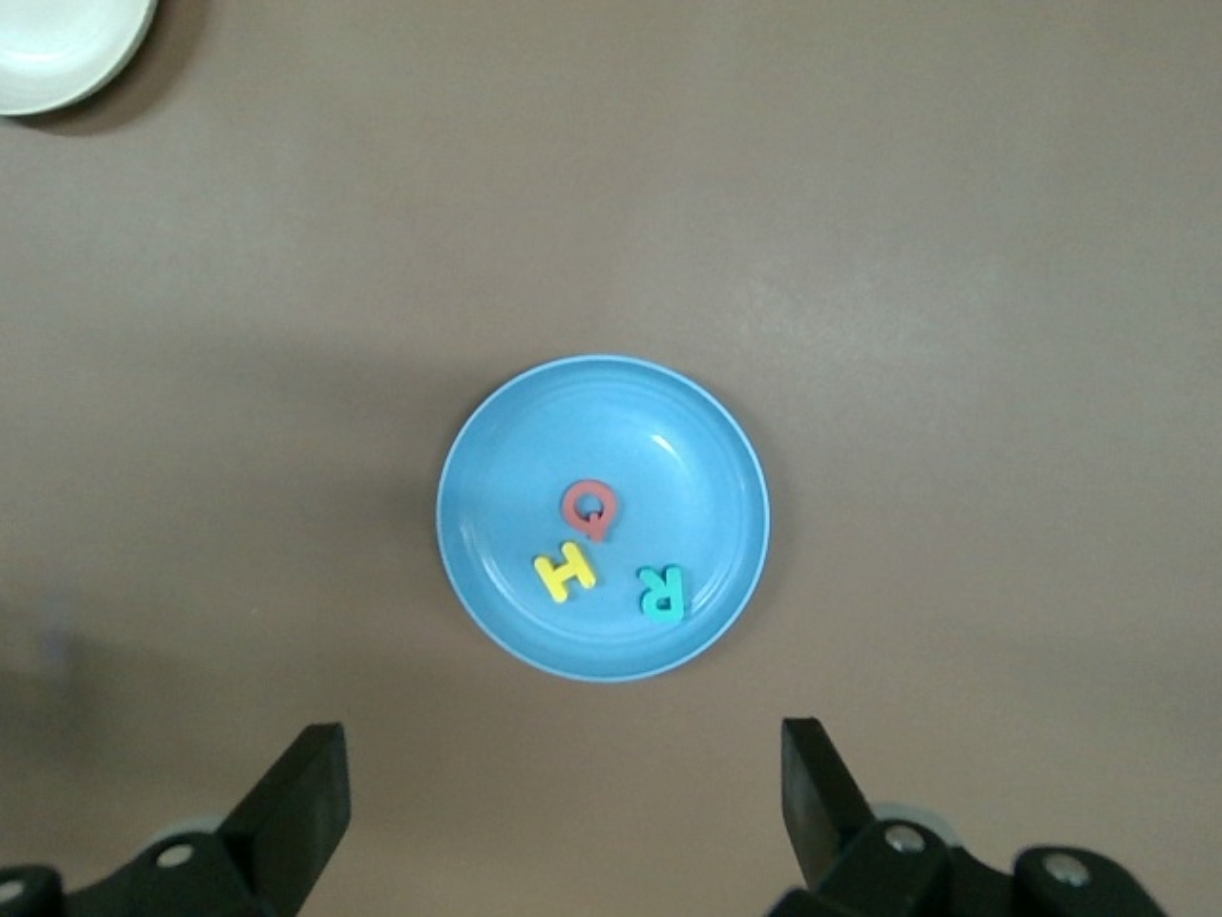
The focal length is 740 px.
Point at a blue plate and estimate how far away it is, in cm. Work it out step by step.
Pixel: (673, 572)
Endpoints: (438, 518), (768, 518)
Size in the image = 768 − 438 = 330 px
Real size ≈ 19.7 cm
Distance from the camera = focal length × real size ÷ size in the image = 740 × 19.7 ÷ 330 = 44.2 cm
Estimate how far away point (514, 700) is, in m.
0.48
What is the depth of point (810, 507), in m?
0.45
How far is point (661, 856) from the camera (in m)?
0.49
